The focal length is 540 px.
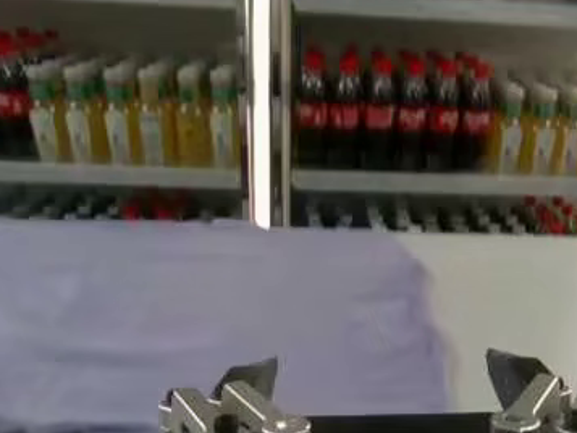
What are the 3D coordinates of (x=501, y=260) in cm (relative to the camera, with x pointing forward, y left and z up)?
(46.0, -19.2, -4.0)

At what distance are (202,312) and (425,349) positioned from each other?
0.160 metres

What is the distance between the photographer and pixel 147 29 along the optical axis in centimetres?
94.8

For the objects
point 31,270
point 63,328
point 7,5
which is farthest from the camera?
point 7,5

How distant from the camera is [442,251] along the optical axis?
48.0 centimetres

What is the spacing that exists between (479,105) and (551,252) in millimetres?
372

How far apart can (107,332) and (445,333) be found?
0.230 m

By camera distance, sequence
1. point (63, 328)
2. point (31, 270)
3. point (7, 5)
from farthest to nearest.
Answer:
point (7, 5) > point (31, 270) > point (63, 328)

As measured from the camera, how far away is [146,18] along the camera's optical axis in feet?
3.085

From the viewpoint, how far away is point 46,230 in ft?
1.674

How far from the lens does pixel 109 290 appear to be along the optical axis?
1.373ft

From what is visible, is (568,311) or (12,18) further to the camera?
(12,18)

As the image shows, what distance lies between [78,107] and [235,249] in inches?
17.89

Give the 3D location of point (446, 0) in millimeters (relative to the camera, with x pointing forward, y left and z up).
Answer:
(743, -223, 302)

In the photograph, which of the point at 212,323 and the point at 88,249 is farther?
the point at 88,249

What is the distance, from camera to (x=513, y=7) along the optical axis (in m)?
0.742

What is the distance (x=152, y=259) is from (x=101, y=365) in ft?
0.444

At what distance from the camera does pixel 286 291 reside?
416 millimetres

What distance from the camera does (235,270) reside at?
0.444m

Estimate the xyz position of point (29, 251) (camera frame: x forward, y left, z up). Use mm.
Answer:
(474, 209, -30)

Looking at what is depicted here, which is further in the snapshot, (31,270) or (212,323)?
(31,270)

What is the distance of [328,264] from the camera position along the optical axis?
458 mm

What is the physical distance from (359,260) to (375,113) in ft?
1.226
